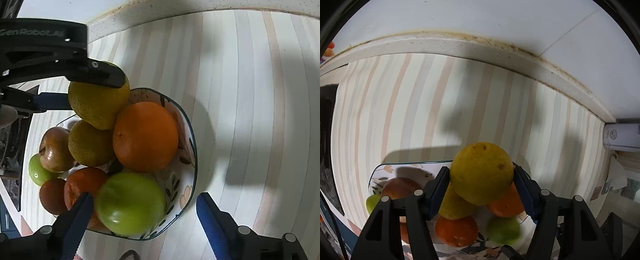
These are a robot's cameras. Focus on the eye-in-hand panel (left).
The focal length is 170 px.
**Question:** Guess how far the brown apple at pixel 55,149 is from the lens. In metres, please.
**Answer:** The brown apple at pixel 55,149 sits about 0.192 metres away.

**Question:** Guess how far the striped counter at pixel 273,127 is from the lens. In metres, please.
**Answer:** The striped counter at pixel 273,127 sits about 0.136 metres away.

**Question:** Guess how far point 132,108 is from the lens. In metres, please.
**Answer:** Point 132,108 sits about 0.143 metres away.

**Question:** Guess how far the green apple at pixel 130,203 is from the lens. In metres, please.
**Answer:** The green apple at pixel 130,203 sits about 0.123 metres away.

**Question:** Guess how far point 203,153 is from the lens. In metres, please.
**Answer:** Point 203,153 sits about 0.163 metres away.

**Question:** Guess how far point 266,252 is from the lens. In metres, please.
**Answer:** Point 266,252 sits about 0.059 metres away.

